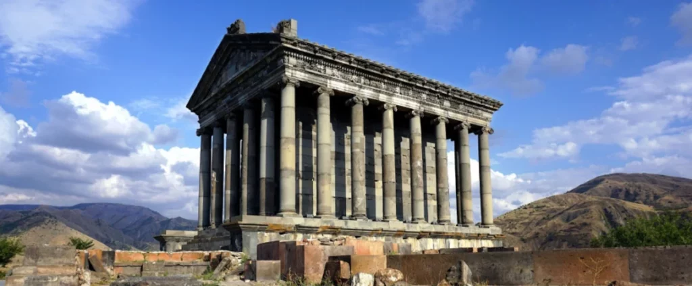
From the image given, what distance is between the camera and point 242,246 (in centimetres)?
1903

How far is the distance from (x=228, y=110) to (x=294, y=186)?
23.9 ft

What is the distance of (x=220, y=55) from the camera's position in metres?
28.3

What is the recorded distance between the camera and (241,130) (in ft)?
95.8

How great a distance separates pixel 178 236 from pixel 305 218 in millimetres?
8761

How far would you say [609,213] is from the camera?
7681cm

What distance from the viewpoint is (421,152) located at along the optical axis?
2811 centimetres

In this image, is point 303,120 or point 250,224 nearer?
point 250,224

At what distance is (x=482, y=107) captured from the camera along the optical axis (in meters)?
32.4

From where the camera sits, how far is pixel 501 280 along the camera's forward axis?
9.93 m

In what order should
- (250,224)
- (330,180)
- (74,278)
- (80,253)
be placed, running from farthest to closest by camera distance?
(330,180) → (250,224) → (80,253) → (74,278)

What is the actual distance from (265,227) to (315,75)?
730cm

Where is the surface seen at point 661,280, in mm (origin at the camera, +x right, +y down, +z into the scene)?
(4722, 2065, 8516)

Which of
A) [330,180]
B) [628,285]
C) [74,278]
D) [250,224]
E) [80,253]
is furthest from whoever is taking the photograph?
[330,180]

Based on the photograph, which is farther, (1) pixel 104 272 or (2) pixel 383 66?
(2) pixel 383 66

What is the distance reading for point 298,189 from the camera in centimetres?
2539

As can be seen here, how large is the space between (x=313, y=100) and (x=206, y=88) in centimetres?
704

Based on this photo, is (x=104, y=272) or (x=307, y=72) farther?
(x=307, y=72)

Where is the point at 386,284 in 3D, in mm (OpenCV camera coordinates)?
(743, 2568, 10336)

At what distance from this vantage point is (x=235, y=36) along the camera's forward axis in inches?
1039

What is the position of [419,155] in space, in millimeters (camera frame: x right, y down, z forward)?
(3628, 596, 27875)

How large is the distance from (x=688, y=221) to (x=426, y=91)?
27.1 m

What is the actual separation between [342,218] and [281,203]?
3.52 meters
